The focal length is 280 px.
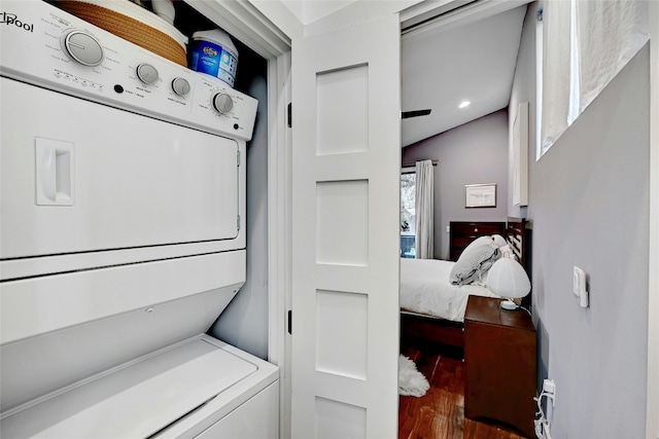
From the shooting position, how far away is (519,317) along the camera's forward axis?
1.86m

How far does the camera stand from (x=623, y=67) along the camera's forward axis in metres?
0.64

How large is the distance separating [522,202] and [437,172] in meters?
3.04

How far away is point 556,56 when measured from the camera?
1170 millimetres

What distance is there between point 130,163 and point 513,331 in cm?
205

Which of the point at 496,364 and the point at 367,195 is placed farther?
the point at 496,364

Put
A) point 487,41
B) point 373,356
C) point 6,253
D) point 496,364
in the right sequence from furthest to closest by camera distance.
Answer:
point 487,41
point 496,364
point 373,356
point 6,253

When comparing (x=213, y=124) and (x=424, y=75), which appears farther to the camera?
(x=424, y=75)

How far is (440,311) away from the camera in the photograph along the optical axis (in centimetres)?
254

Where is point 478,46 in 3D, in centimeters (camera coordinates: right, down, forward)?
(150, -175, 283)

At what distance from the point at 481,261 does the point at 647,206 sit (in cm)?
227

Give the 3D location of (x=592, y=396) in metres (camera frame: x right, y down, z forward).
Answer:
(0.82, 0.55, 0.87)

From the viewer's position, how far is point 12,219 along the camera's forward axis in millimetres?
577

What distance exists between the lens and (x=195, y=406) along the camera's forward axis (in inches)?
33.2

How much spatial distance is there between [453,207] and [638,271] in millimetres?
4957

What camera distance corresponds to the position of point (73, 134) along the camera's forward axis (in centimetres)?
67

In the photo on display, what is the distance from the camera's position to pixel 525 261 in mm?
2455

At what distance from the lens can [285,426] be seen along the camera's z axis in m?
1.12

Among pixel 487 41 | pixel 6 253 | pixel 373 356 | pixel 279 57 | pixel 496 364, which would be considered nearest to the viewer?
pixel 6 253

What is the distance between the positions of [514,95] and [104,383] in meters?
4.63

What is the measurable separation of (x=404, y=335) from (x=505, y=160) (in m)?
3.76

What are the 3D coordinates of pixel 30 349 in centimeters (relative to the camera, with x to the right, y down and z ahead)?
(-72, 31, 68)

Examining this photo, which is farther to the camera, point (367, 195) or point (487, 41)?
point (487, 41)
